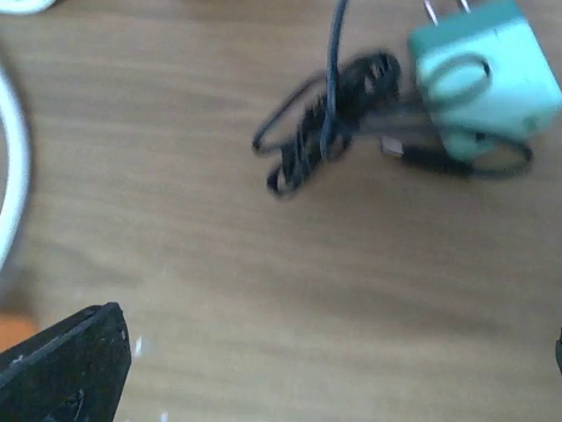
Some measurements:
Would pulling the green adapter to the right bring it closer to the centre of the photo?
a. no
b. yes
a.
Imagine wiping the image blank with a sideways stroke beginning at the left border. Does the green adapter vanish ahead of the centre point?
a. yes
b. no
b.
